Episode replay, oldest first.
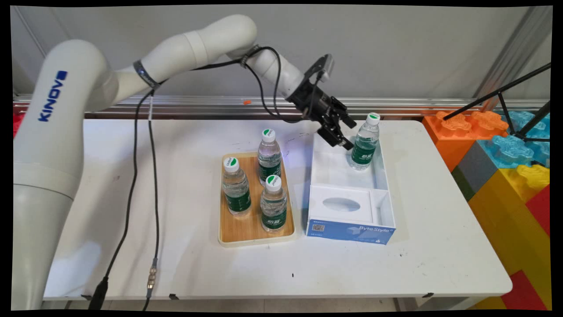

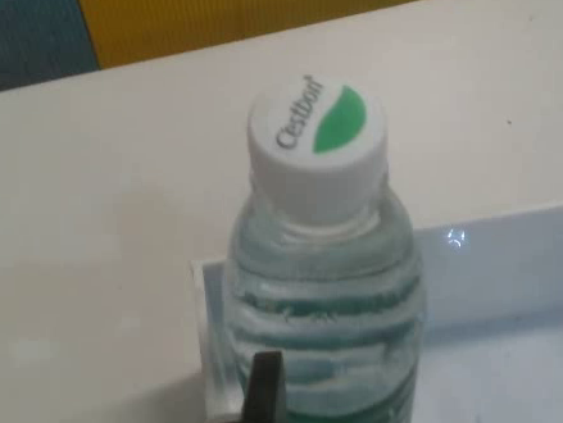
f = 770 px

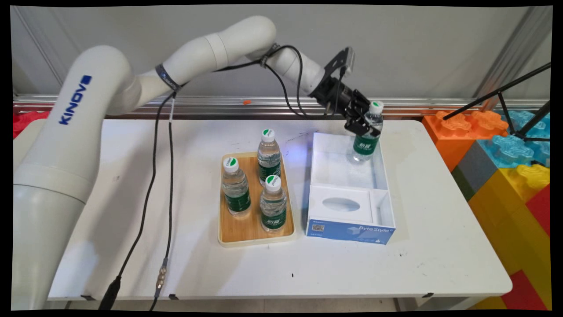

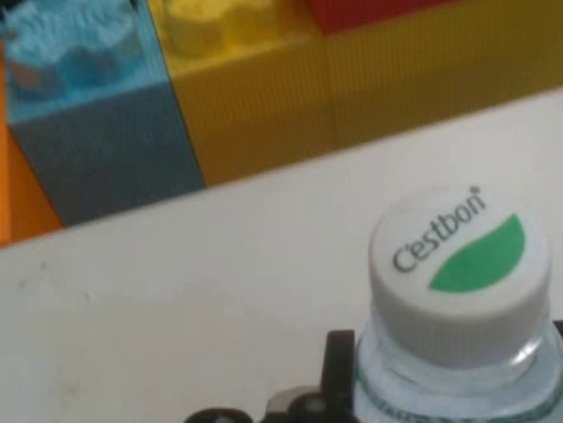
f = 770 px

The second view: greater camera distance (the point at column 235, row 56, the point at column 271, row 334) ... The point at column 235, row 56
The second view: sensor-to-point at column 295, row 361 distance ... 21.0 centimetres
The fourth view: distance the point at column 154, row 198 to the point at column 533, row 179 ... 44.9 centimetres
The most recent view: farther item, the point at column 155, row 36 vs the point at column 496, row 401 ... The point at column 155, row 36
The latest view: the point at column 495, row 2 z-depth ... 74.2 centimetres
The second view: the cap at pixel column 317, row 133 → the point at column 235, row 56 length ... 32.4 centimetres
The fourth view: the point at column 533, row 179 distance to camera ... 44.7 centimetres
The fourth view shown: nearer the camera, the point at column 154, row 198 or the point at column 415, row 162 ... The point at column 415, row 162
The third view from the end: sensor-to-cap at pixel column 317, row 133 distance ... 17.0 centimetres
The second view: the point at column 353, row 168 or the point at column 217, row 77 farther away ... The point at column 217, row 77
